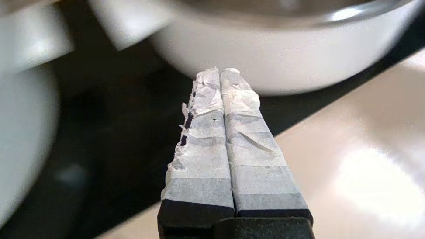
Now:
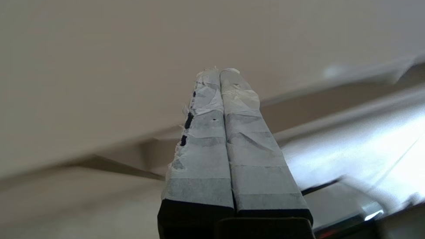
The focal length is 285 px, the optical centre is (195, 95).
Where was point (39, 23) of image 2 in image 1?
out of view
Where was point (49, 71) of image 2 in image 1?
out of view
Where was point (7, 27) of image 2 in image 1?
out of view
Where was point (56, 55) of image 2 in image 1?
out of view
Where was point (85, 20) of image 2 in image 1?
out of view
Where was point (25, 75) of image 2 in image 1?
out of view
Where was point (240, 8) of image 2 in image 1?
out of view
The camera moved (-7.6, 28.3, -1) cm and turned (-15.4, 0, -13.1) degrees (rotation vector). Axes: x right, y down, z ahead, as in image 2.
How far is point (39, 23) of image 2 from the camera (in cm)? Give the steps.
Match in image 1: out of view, so can't triangulate
Depth by eye ≈ 22.6 cm
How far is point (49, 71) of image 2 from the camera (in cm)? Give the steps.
Match in image 1: out of view, so can't triangulate
Depth by eye ≈ 21.6 cm
